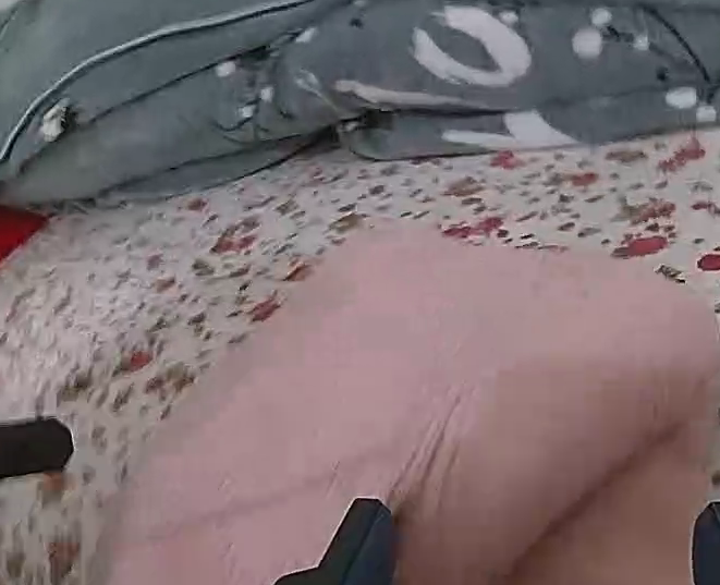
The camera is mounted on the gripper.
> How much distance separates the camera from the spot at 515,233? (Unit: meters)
Roughly 0.405 m.
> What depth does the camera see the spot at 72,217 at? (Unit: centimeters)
I'd say 93.7 cm.
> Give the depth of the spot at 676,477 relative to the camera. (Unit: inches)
Roughly 6.3 in from the viewpoint.
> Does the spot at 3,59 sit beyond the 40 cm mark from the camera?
Yes
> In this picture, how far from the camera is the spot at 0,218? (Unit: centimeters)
Estimated at 94.6 cm.
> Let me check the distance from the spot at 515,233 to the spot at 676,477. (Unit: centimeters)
About 26.1 cm.
